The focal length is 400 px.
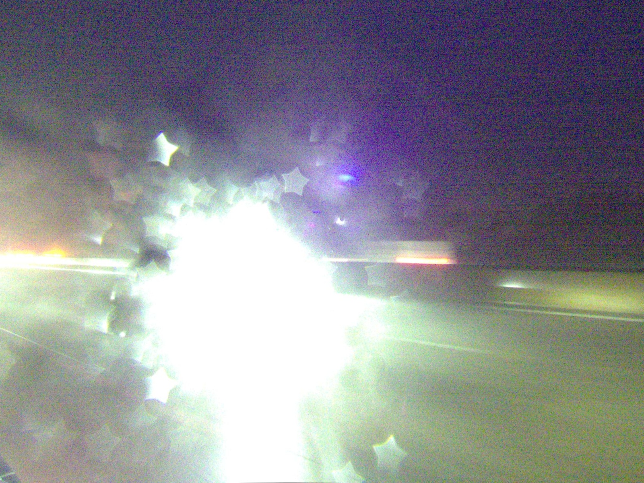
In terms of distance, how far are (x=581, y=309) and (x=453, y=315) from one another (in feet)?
8.69

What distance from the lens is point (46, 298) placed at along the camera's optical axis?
11593mm

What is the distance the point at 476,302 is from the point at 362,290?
319 centimetres

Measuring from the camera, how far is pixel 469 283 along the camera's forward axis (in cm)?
1040

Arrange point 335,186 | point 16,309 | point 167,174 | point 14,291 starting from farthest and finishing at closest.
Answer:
1. point 335,186
2. point 14,291
3. point 16,309
4. point 167,174

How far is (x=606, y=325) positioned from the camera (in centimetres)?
794

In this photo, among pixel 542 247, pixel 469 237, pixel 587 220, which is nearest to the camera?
pixel 469 237

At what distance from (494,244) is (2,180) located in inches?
384

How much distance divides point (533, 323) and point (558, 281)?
2.32m

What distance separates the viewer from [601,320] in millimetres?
8139

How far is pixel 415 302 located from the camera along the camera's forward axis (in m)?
10.5

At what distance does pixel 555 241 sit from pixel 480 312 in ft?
95.1

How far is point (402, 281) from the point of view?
37.6 ft

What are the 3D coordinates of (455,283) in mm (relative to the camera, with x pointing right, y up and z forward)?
(3405, -1049, 10584)

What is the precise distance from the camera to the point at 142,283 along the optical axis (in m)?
6.23

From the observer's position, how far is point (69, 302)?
35.6 feet

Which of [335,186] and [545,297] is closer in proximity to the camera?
[545,297]

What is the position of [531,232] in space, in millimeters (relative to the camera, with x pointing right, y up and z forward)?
(17656, 744, 35361)

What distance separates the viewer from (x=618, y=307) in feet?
28.2

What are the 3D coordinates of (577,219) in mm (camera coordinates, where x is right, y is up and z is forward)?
(20074, 1685, 33291)

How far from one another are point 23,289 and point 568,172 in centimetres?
3646

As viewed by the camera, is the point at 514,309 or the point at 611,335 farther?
the point at 514,309

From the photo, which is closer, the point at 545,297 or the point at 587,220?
the point at 545,297
